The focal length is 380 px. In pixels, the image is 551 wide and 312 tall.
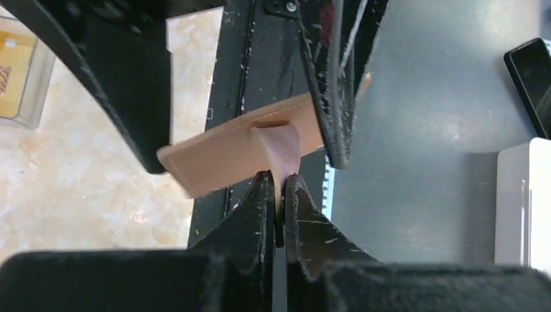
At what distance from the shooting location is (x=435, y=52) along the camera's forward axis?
21.53 inches

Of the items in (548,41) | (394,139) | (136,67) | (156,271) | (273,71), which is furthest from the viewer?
(548,41)

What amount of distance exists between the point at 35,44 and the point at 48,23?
0.985ft

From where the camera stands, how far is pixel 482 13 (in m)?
0.578

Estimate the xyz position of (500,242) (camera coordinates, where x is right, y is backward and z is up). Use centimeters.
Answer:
(31.5, -53.4, -12.1)

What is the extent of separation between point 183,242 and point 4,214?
179mm

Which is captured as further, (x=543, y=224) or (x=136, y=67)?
(x=543, y=224)

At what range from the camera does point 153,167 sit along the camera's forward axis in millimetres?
179

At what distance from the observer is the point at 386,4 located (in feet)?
0.494

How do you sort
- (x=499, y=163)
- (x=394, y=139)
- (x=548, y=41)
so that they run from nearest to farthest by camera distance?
(x=394, y=139)
(x=499, y=163)
(x=548, y=41)

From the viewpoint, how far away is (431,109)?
535mm

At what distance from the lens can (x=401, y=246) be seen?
0.500 metres

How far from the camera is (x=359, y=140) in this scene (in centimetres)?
49.9

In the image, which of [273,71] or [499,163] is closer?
[273,71]

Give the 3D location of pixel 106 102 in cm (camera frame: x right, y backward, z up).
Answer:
(-7.0, -15.7, 2.2)

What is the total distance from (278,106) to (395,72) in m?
0.406

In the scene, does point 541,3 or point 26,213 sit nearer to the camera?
point 26,213

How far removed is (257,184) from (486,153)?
528 millimetres

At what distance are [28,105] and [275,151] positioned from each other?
337 millimetres

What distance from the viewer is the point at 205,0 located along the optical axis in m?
0.173

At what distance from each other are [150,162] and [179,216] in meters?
0.268

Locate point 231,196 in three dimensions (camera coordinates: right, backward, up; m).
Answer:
(-0.051, -0.451, -0.047)

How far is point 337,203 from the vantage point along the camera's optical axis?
48.1cm
